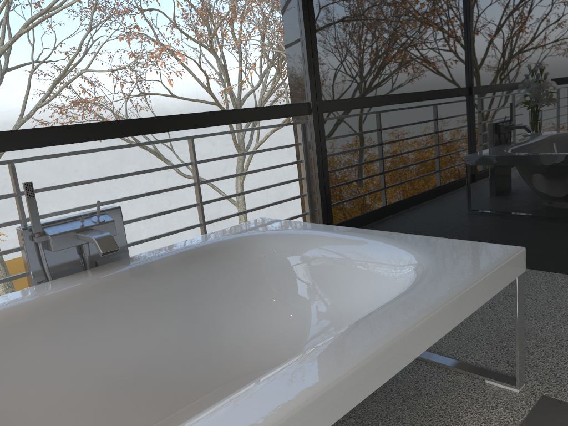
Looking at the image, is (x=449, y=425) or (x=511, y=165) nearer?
(x=449, y=425)

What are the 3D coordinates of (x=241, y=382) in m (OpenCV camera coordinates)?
(-0.16, 0.67, 1.90)

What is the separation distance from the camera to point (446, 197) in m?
3.10

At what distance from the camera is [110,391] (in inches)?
67.0

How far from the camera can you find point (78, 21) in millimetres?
4036

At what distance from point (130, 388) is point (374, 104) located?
2373mm

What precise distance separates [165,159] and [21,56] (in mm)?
13747

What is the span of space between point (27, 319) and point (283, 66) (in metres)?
17.1

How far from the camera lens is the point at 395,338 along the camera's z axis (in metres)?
1.11

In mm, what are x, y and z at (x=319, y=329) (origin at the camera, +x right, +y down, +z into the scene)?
(146, 495, 2001)

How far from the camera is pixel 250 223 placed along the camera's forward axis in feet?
8.05

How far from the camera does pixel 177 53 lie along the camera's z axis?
44.3 feet

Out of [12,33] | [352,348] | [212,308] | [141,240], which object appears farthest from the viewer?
[141,240]

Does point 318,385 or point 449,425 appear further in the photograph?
point 449,425

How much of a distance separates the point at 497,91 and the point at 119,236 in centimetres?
214

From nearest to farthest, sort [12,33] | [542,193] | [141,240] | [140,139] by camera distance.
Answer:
[542,193] → [12,33] → [140,139] → [141,240]

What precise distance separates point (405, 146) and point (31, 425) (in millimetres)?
2557

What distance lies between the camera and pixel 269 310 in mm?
2115

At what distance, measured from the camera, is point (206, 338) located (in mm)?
1993

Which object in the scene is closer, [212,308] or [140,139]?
[212,308]

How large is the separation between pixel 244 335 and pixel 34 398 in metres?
0.80

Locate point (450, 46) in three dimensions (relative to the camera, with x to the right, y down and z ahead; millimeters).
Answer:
(971, -946, 2876)

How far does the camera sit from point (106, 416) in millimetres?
1653
